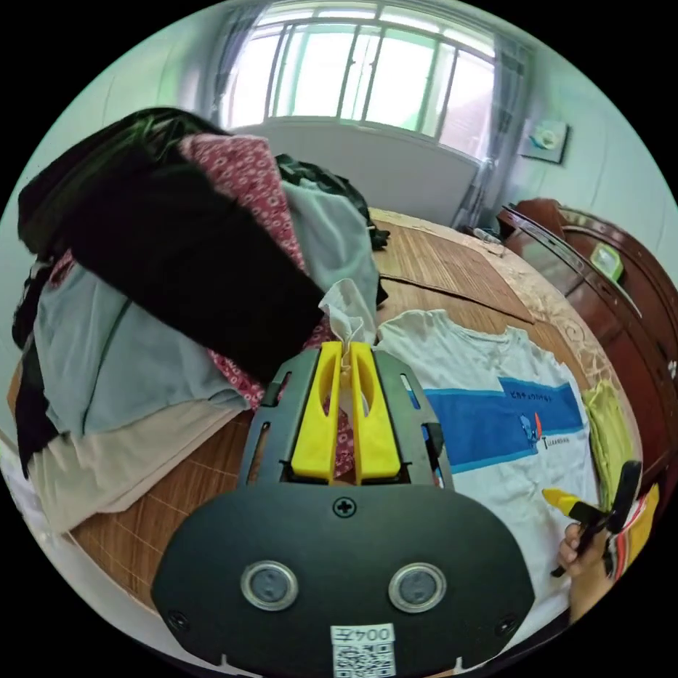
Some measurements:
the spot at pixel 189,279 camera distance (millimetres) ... 217
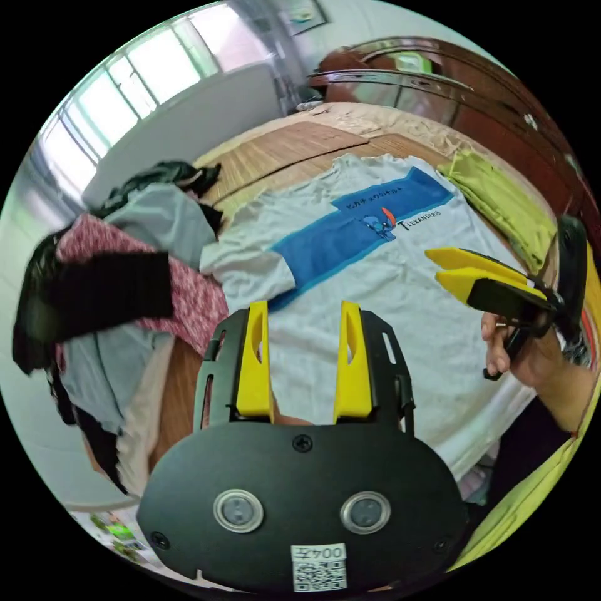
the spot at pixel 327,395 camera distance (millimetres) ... 267
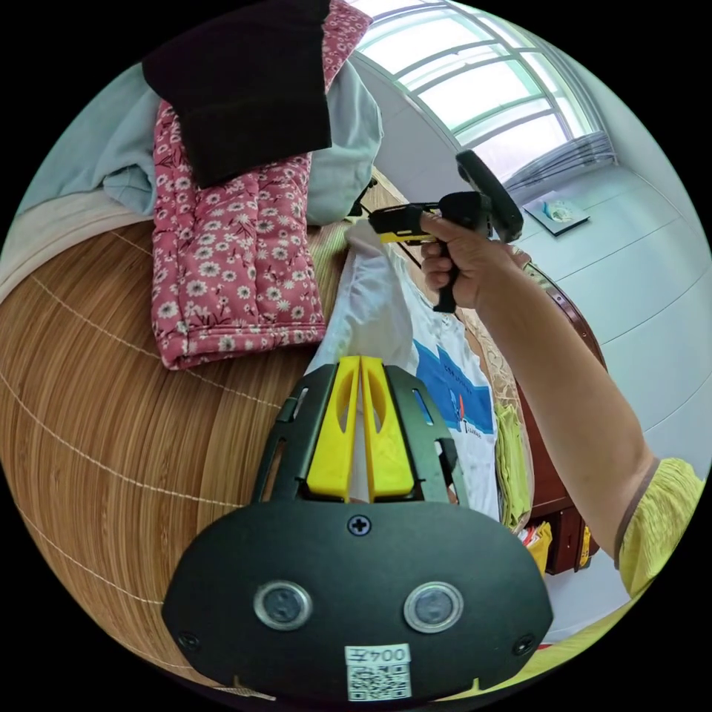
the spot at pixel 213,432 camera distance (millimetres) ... 118
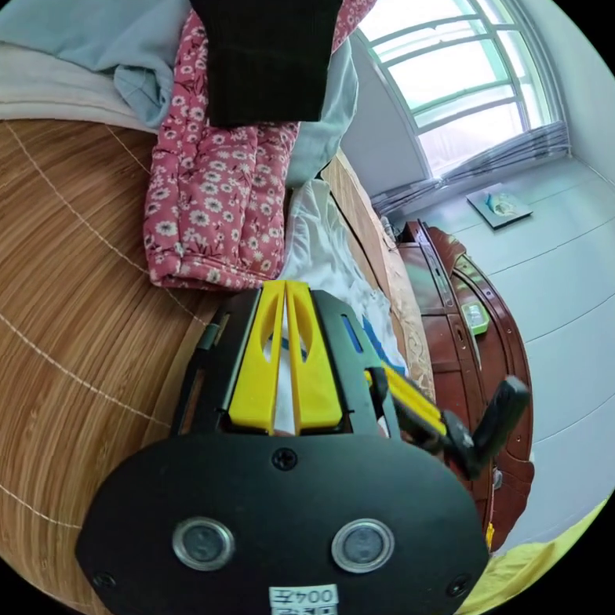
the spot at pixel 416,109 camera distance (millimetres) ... 1597
